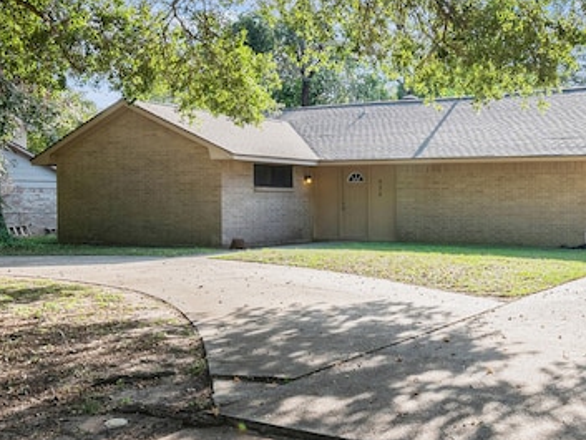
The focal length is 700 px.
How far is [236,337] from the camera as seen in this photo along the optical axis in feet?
22.8

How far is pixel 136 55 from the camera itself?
10599mm

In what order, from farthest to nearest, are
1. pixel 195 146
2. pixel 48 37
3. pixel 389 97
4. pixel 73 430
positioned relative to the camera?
pixel 389 97
pixel 195 146
pixel 48 37
pixel 73 430

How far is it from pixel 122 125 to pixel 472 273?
39.0ft

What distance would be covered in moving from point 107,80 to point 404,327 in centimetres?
650

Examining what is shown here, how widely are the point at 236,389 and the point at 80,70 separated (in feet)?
23.0

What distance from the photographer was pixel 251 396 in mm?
5042

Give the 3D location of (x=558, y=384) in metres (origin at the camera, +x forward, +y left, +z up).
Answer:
(5.05, -1.97, -1.22)

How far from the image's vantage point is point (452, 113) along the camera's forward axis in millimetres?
20814

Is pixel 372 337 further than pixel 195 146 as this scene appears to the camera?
No

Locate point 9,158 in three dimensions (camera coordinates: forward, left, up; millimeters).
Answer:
(27900, 10616, 2347)

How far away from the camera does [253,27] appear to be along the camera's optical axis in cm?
3497

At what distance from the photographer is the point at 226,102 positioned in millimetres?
11866

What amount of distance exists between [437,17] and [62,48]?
5.34 m

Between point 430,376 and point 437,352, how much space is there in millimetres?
779

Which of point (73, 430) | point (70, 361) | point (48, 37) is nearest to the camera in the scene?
point (73, 430)

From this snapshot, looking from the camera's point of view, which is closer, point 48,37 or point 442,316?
point 442,316

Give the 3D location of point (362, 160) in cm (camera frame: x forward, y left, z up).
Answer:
(1946, -196, 167)

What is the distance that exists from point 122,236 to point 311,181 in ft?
18.3

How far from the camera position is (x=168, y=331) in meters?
7.44

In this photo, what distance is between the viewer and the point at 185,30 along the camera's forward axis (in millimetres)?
10981

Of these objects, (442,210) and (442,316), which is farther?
(442,210)

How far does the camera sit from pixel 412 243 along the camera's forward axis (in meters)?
19.0
